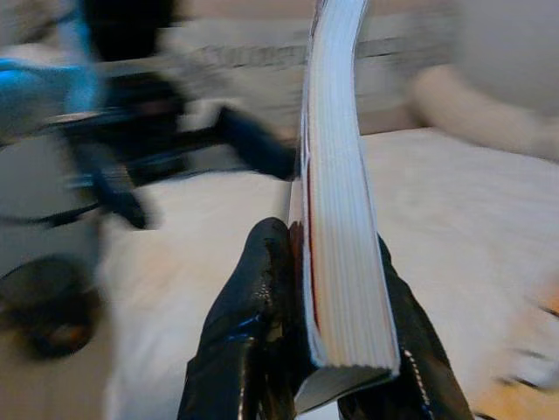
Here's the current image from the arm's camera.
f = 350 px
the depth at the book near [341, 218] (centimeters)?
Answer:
The distance from the camera to the book near [341, 218] is 6.3 cm.
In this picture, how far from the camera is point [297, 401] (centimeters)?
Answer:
The depth of point [297, 401] is 6.7 cm.
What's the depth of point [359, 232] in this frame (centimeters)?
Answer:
From the viewpoint of this photo, point [359, 232] is 6.3 cm away.
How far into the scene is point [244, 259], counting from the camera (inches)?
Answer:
The range from the camera to point [244, 259] is 2.9 in.
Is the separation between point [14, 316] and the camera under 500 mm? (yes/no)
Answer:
No.
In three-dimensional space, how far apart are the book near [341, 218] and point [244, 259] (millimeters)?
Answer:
Between the book near [341, 218] and point [244, 259], the distance is 23 mm.
